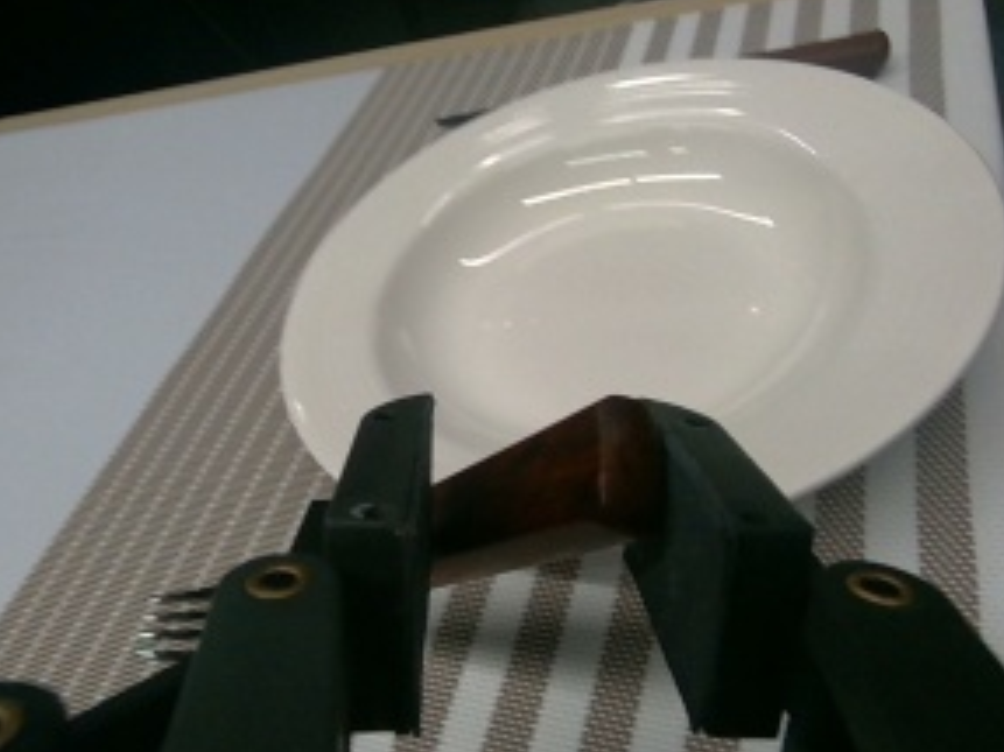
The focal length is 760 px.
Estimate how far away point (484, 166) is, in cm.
29.6
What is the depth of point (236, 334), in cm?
33.0
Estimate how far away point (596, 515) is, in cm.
9.0
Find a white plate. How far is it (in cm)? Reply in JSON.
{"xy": [701, 236], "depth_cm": 26.7}
